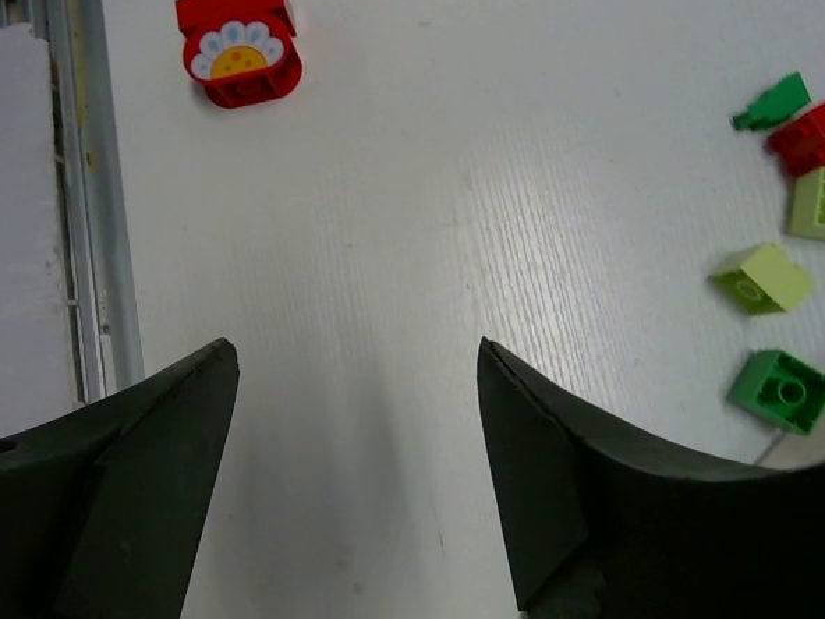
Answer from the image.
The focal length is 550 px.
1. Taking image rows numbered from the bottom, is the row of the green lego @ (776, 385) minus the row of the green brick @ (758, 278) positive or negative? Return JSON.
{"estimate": "negative"}
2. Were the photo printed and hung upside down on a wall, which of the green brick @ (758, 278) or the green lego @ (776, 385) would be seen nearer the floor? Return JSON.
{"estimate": "the green brick"}
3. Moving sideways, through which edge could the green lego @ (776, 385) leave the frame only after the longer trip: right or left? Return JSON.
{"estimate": "left"}
